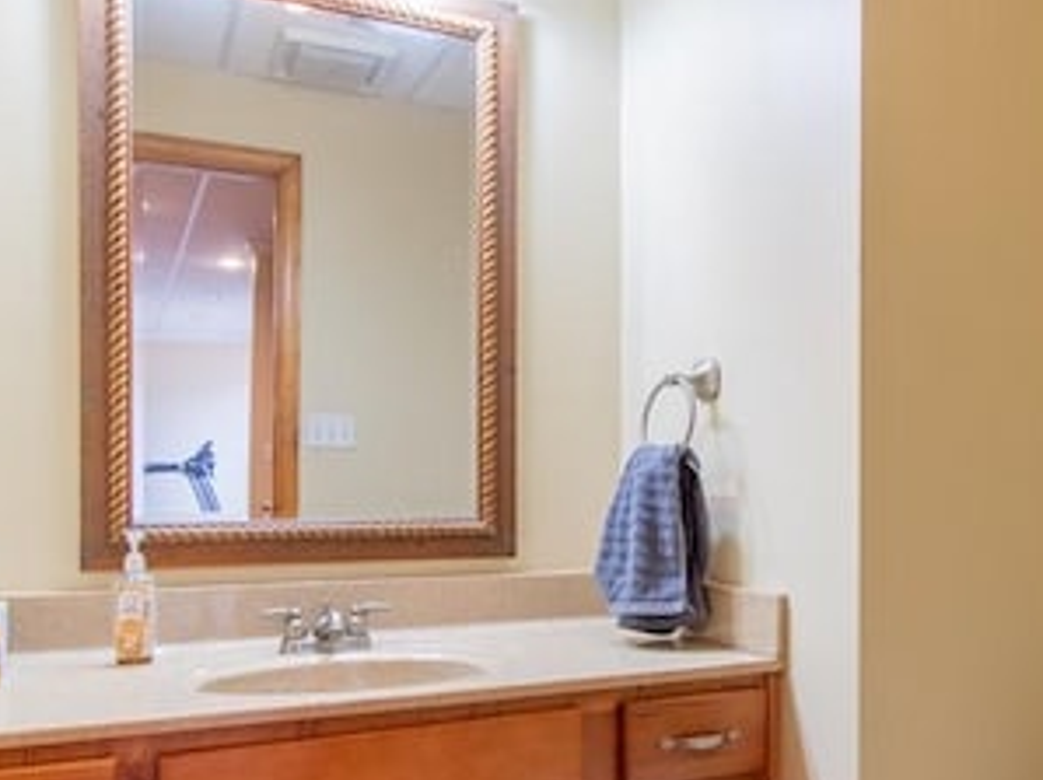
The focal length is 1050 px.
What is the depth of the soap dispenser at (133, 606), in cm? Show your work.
Endpoints: (134, 528), (133, 665)
Real size ≈ 21.3 cm
Size in the image = √((134 - 133)² + (665 - 528)²) = 137 px
Distance from the camera = focal length · real size / size in the image = 1050 · 21.3 / 137 = 163.2 cm
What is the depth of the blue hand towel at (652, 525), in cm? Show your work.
Endpoints: (655, 441), (647, 631)
Real size ≈ 32.2 cm
Size in the image = √((655 - 647)² + (631 - 441)²) = 190 px
Distance from the camera = focal length · real size / size in the image = 1050 · 32.2 / 190 = 177.9 cm
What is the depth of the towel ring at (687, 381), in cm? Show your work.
Endpoints: (693, 364), (693, 444)
Real size ≈ 14.6 cm
Size in the image = 444 - 364 = 80 px
Distance from the camera = focal length · real size / size in the image = 1050 · 14.6 / 80 = 191.6 cm
